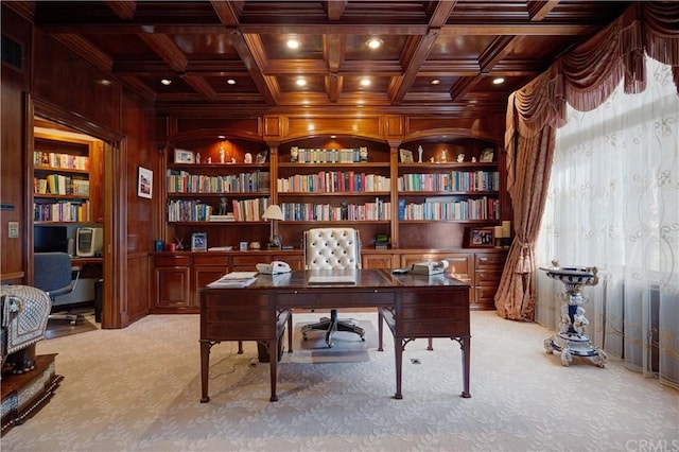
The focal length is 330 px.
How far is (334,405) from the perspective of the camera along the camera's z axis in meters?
2.12

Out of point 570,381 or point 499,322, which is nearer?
point 570,381

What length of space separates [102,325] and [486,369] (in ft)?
13.5

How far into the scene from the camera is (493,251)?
452cm

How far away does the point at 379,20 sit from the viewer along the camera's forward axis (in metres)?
2.78

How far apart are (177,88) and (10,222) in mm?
2443

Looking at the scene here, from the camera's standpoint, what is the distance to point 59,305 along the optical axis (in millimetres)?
4707

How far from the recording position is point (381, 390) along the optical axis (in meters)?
2.30

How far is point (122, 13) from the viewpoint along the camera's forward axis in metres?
2.64

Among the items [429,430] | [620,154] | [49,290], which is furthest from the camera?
[49,290]

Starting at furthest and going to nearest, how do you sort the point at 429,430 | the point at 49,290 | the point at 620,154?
the point at 49,290 > the point at 620,154 > the point at 429,430

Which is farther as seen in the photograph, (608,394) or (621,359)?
(621,359)

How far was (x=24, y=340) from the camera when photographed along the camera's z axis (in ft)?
6.90

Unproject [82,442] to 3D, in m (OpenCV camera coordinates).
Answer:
(-1.38, 1.17, 1.78)

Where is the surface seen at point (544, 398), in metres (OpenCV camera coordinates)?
(1.36, 1.14, 2.19)

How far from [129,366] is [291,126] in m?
3.37

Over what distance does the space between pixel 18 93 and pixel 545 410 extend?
14.6 feet

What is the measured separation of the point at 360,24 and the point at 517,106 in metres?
2.35

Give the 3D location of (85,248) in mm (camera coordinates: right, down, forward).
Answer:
(-3581, 321, 4672)

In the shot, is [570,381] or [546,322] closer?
[570,381]

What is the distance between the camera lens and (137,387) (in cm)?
239

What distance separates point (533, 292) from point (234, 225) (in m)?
4.06

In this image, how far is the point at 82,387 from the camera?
240cm
